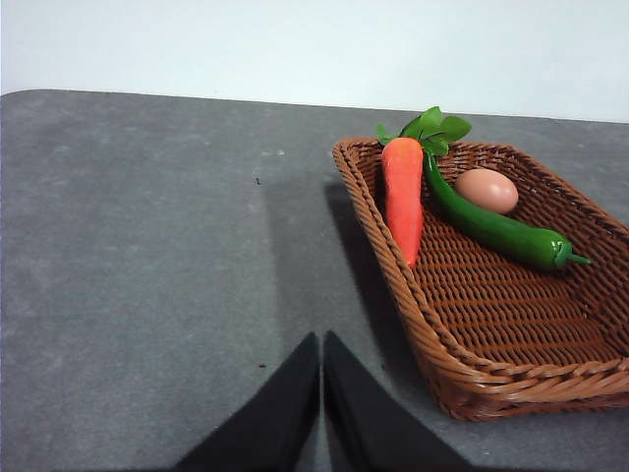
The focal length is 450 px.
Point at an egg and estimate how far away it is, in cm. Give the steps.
Position in the image: (486, 189)
Endpoints: (456, 179), (518, 199)
Size in pixels = √((518 − 456)² + (199 − 179)²) = 65 px
True size ≈ 5.9 cm
Depth = focal length × true size ÷ size in pixels = 450 × 5.9 ÷ 65 = 40.8 cm
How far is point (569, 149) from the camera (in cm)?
67.5
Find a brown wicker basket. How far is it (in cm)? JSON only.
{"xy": [492, 324], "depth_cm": 30.7}
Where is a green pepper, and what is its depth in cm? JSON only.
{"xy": [492, 228], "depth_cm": 37.4}
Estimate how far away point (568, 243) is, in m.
0.342
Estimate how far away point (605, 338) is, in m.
0.307
